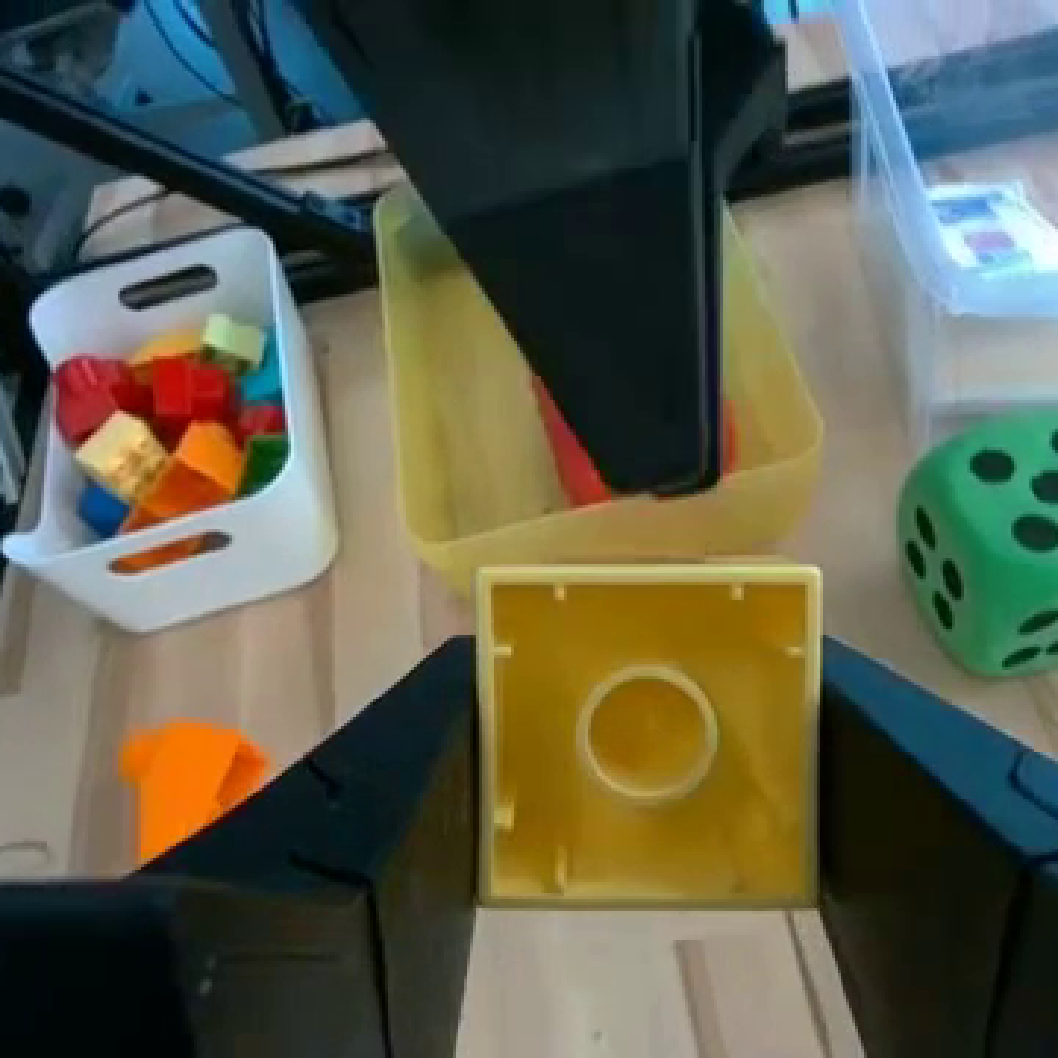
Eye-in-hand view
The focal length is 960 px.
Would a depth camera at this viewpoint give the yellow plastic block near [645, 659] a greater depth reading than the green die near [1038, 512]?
No.

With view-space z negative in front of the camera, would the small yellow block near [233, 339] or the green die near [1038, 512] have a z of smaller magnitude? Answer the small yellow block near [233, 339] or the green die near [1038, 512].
The green die.

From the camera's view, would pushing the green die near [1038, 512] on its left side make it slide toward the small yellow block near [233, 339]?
No.

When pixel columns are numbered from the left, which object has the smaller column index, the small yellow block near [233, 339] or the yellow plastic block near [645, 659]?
The small yellow block.

